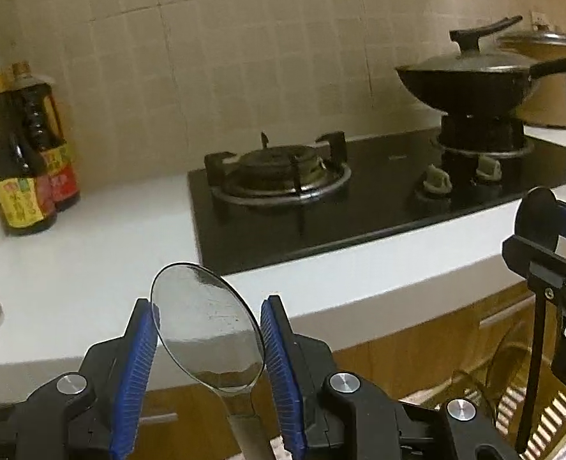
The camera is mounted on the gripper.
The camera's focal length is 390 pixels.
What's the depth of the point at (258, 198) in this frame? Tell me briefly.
It's about 0.539m away.
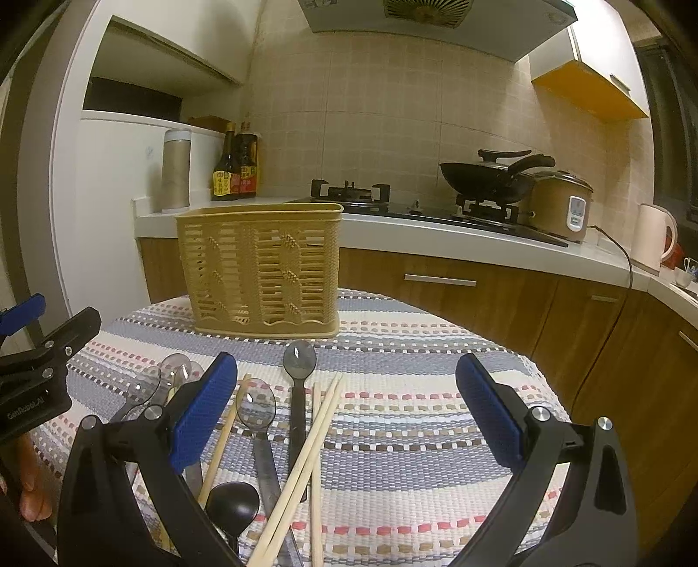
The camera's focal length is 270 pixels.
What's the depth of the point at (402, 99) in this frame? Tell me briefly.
It's about 0.848m away.
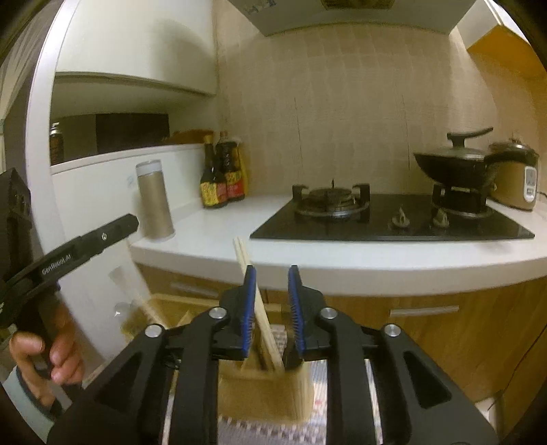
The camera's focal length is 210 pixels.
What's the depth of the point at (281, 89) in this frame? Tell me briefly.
It's about 0.765m away.
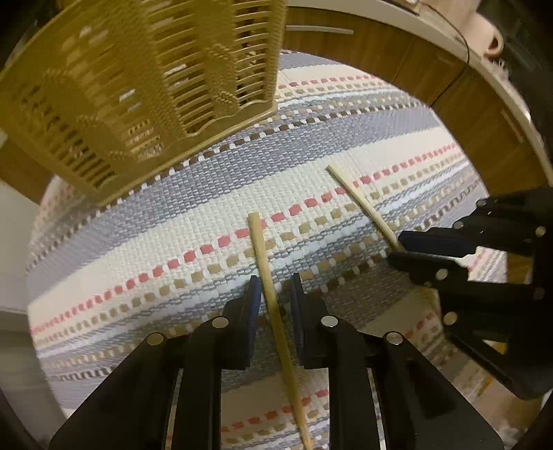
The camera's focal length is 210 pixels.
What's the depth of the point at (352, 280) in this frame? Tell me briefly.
It's about 0.125m away.
